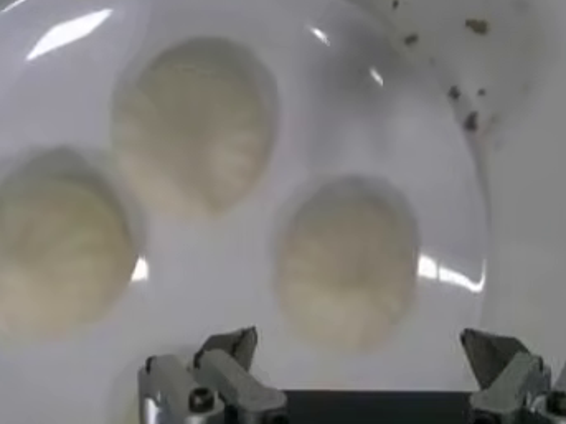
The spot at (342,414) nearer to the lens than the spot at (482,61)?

Yep.

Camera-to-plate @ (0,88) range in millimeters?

That's 286 millimeters.

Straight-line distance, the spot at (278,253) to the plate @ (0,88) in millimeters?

My estimate is 165 millimeters.

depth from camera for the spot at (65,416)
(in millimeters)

I'd say 317 millimeters.

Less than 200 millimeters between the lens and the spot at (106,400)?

Nope.

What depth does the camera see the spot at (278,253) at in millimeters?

About 318 millimeters.

